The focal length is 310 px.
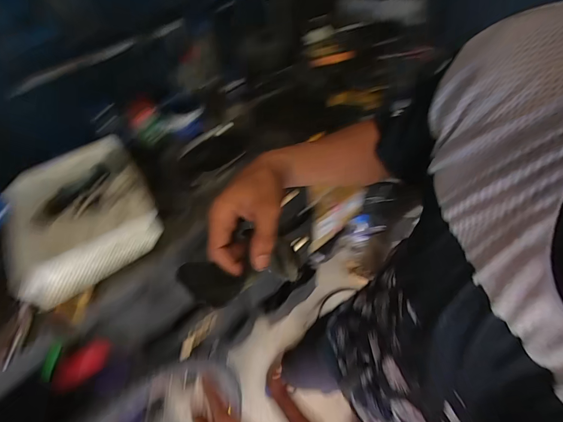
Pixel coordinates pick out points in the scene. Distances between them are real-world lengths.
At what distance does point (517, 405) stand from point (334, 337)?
1.346 ft

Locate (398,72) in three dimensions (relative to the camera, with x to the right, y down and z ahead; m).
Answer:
(0.353, -0.421, 0.948)

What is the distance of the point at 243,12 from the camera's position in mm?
904

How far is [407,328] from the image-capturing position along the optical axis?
334 millimetres

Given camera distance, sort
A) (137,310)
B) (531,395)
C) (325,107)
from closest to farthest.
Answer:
(531,395) → (137,310) → (325,107)

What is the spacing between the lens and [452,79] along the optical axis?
253 mm

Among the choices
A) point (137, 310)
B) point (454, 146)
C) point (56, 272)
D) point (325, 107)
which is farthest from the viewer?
point (325, 107)

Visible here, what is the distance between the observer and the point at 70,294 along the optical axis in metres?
0.580

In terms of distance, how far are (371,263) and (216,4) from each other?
47.90 inches

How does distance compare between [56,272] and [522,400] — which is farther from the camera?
[56,272]

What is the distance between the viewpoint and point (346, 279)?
4.846 ft

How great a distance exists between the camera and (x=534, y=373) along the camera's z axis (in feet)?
0.663

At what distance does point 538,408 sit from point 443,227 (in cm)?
12.3

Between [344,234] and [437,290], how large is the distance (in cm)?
124.5

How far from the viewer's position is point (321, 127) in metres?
0.907

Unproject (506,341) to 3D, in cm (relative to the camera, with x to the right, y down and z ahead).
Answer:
(14.8, 8.6, 21.5)

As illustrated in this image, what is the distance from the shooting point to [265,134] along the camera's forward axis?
0.871 m

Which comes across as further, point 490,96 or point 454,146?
point 454,146

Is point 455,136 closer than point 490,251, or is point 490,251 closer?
point 490,251

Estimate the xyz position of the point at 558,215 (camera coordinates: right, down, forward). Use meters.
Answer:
(0.151, 0.002, 0.176)

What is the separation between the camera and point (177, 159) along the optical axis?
0.849 m

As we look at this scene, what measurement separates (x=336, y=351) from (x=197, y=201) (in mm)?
451

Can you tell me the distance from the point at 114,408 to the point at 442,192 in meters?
0.919
